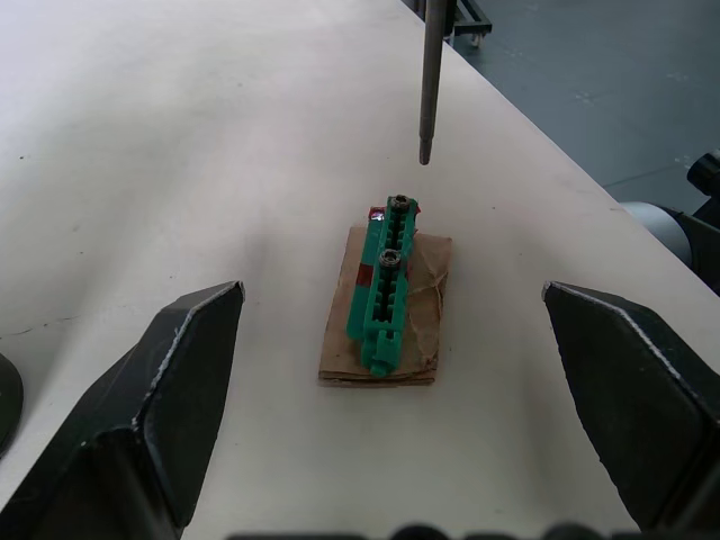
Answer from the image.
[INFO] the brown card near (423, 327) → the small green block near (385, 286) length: 1.4 centimeters.
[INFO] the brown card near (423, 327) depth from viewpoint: 10.9 centimeters.
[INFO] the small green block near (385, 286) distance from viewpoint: 10.7 centimeters.
